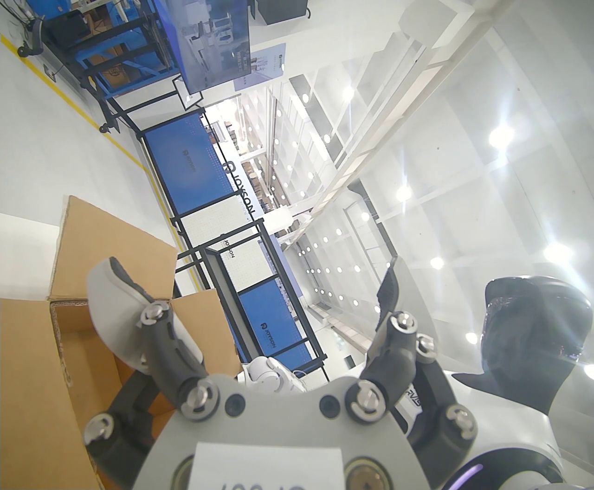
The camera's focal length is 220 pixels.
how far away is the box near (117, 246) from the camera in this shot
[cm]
The depth is 31.7 centimeters.
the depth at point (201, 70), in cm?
The camera is 228.8 centimeters from point (201, 70).
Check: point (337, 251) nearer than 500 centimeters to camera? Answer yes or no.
No
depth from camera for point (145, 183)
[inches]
It's roughly 112.5 inches from the lens.
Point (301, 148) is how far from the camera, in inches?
222.3 inches, roughly.
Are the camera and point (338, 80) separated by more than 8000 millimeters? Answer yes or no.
No
